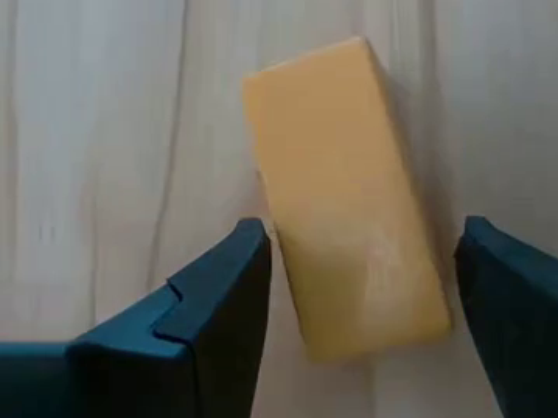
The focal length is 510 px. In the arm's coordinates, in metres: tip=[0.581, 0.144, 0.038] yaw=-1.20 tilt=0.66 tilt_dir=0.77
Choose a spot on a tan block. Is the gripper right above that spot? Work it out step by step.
Tan block: pixel (345, 198)
Spot straight below the gripper: (361, 244)
Offset right in the picture ≈ -0.001 m
Offset up in the picture ≈ 0.009 m
Picture right, in the arm's axes = (cos(yaw), sin(yaw)) = (cos(-1.20), sin(-1.20)) = (0.362, -0.932)
Picture up, in the arm's axes = (-sin(yaw), cos(yaw)) = (0.932, 0.362)
Move = offset right · picture right + offset up · picture up = -0.001 · (0.362, -0.932) + 0.009 · (0.932, 0.362) = (0.008, 0.004) m
Target = tip + move = (0.581, 0.144) + (0.008, 0.004) = (0.589, 0.148) m
Distance to move = √(0.008² + 0.004²) = 0.009 m
Lined up (within 0.02 m)? 0.009 < 0.02, so yes
